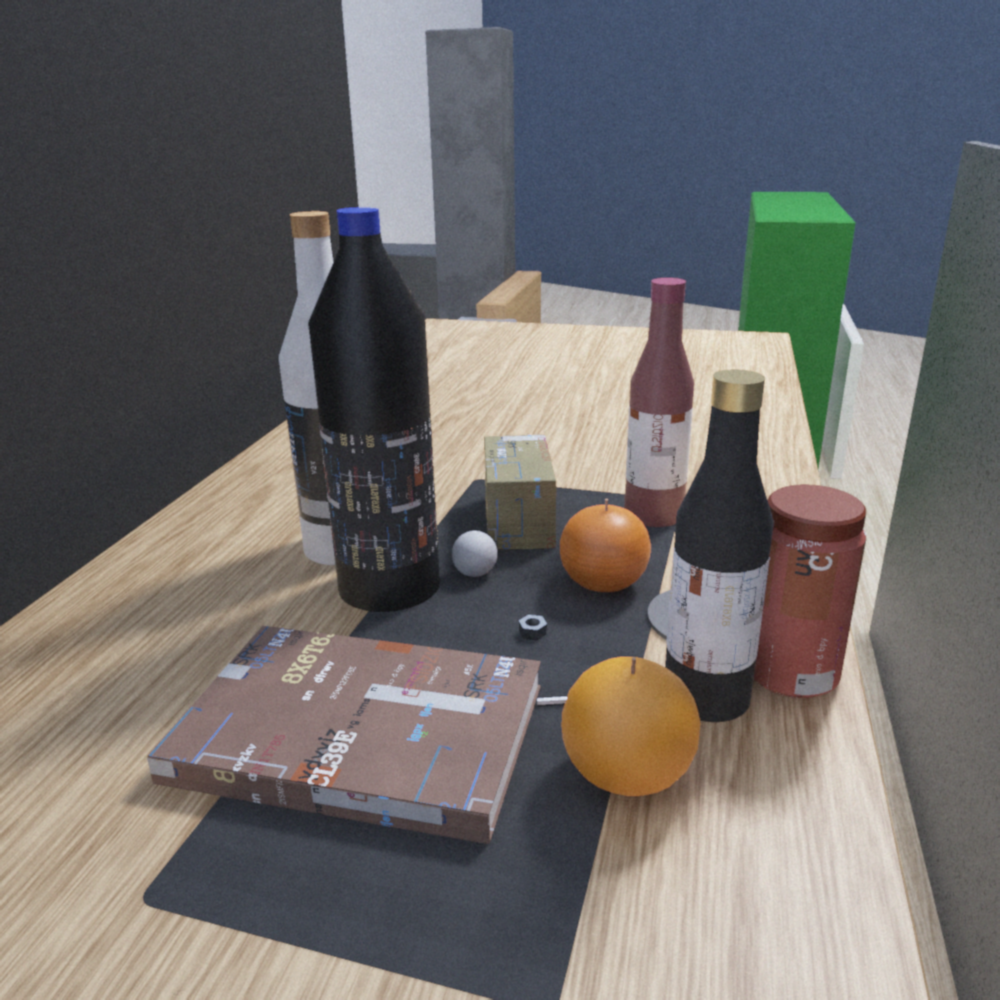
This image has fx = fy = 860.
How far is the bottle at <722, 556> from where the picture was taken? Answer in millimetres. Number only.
524
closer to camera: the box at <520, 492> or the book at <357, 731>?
book
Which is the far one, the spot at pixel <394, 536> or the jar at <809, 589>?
spot at pixel <394, 536>
